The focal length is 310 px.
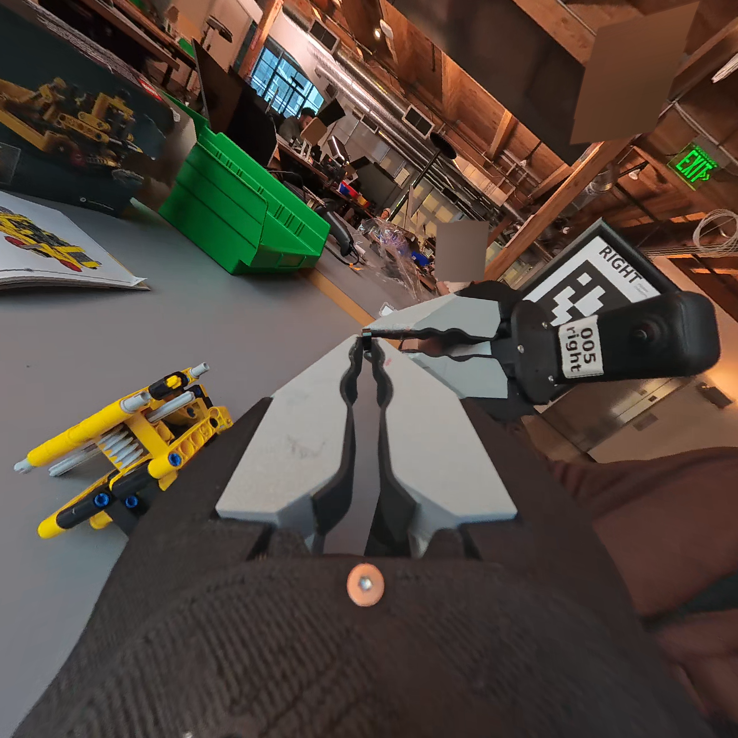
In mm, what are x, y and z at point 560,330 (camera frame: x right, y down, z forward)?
(140, -28, 227)

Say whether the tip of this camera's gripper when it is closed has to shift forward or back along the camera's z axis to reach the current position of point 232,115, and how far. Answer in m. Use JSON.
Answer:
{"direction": "forward", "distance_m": 0.661}

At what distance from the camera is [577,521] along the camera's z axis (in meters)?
0.063

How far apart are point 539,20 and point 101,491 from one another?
177.86 inches

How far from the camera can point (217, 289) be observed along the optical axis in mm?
341

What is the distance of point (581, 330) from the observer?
210 millimetres

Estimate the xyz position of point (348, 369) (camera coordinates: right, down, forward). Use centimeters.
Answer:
(-0.7, 0.0, 10.8)

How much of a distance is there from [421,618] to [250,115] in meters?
1.201

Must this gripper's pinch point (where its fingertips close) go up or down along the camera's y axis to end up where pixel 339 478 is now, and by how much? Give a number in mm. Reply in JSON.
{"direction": "down", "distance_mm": 40}

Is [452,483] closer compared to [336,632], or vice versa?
[336,632]

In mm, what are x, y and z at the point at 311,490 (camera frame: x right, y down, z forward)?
(-13, 27, 68)

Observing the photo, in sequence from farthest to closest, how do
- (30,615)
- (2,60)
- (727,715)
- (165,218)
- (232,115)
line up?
(232,115) > (165,218) > (2,60) > (727,715) > (30,615)

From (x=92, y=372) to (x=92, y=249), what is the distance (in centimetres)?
14.1

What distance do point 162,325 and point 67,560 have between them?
0.173 m

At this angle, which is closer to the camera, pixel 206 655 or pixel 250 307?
pixel 206 655

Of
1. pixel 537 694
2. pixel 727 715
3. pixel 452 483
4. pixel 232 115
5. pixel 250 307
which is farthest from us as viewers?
pixel 232 115

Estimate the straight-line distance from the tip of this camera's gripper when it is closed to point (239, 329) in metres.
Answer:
0.206

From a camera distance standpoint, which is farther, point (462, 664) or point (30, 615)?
point (30, 615)

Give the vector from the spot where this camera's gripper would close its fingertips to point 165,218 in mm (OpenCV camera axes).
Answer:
(-253, -172, 233)

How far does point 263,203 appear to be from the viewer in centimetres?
34.2

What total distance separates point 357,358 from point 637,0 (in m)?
4.457

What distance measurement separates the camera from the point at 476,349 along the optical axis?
0.685ft

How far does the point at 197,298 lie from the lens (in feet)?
1.001

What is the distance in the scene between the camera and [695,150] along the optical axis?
2.785m

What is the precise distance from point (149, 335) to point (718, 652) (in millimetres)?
374

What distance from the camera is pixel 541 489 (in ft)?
0.226

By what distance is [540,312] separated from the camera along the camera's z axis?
0.744 ft
